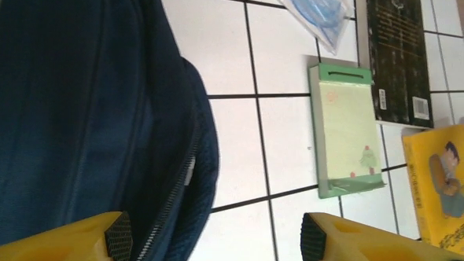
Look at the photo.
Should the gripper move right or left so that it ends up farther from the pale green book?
left
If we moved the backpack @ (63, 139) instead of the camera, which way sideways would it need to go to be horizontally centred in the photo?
right
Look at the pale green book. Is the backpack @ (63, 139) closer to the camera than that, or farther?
closer
